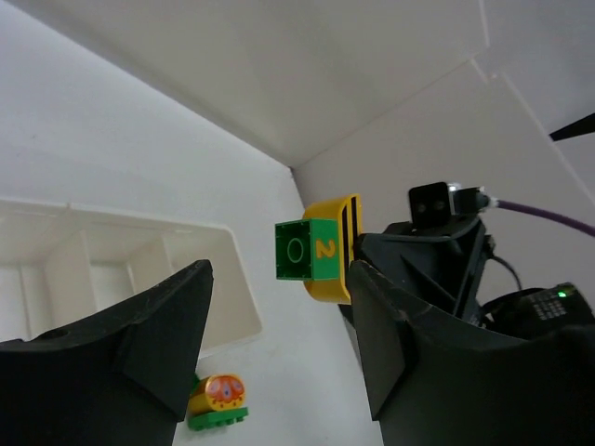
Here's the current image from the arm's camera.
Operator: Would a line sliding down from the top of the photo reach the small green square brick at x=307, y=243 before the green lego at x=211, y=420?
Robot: Yes
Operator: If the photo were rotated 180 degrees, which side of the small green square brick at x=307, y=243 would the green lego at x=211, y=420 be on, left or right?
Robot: Right
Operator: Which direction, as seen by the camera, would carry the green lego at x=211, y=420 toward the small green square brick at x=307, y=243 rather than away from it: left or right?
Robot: Right
